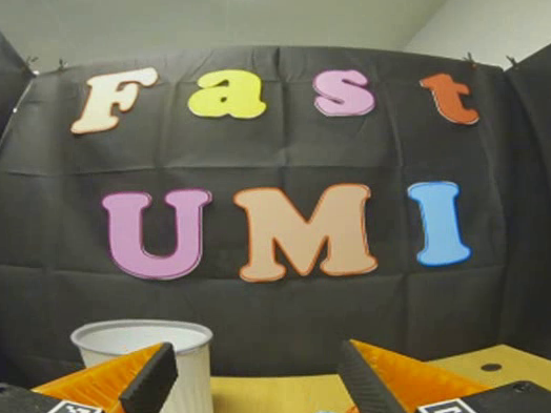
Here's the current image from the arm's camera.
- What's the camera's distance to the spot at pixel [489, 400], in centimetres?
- 6.1 cm
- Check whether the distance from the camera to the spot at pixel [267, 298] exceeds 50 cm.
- Yes
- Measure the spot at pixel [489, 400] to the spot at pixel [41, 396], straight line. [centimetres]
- 12.4 cm
